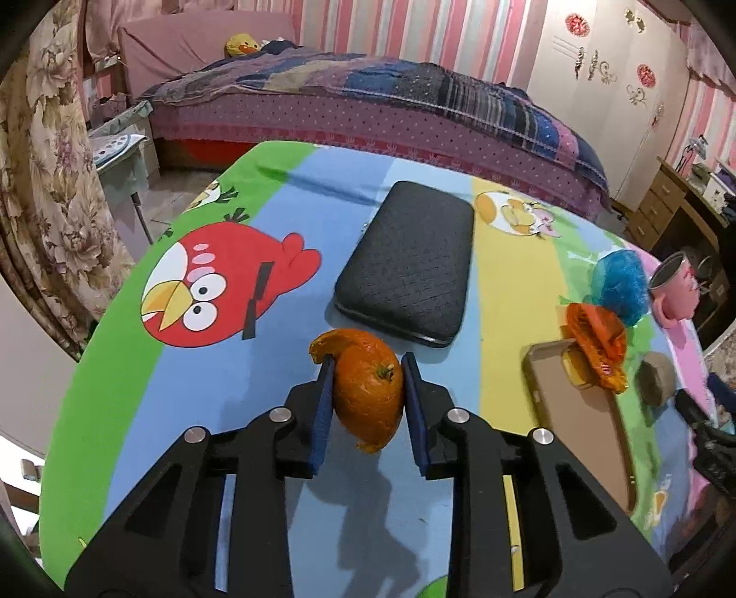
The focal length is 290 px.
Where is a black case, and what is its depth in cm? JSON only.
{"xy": [402, 283], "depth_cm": 17.5}
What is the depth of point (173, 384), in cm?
12.8
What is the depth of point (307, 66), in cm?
90.9
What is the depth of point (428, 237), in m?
0.205
